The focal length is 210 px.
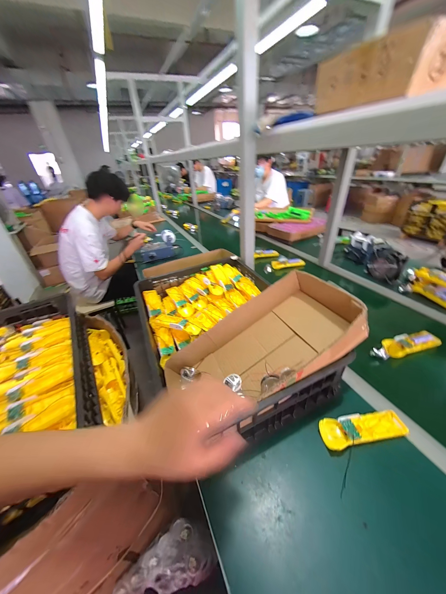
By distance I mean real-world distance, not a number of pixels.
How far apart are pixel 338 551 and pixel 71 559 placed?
0.484 metres

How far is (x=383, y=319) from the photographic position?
954mm

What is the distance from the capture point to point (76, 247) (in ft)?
3.829

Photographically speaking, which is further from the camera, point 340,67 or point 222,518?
point 340,67

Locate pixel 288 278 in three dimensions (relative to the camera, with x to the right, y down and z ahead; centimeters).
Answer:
(17.2, -5.0, 55.3)

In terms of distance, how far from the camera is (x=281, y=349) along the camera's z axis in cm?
49.7

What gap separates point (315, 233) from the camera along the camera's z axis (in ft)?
4.017

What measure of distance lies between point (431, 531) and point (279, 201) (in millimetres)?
2125

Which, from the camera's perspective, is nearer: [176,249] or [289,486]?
[289,486]

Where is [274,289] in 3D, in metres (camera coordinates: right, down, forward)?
(0.139, -0.019, 0.558)

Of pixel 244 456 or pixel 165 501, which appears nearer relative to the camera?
pixel 244 456

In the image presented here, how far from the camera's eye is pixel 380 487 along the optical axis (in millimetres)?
350

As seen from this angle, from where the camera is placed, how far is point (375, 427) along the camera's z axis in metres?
0.414

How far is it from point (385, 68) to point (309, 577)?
2.586ft

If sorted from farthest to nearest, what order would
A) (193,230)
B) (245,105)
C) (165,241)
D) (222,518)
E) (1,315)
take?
(193,230) → (165,241) → (1,315) → (245,105) → (222,518)

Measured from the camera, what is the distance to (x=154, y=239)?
63.90 inches

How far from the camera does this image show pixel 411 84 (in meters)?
0.324

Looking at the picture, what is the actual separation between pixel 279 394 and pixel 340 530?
204 millimetres

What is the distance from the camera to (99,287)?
1309mm

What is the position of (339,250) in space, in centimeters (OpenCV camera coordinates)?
(61.6, -24.6, 109.9)

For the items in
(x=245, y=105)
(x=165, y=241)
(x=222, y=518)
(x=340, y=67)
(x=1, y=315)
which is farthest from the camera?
(x=165, y=241)

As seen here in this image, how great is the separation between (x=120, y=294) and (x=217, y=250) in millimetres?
833

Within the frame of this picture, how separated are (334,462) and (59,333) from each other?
0.767 m
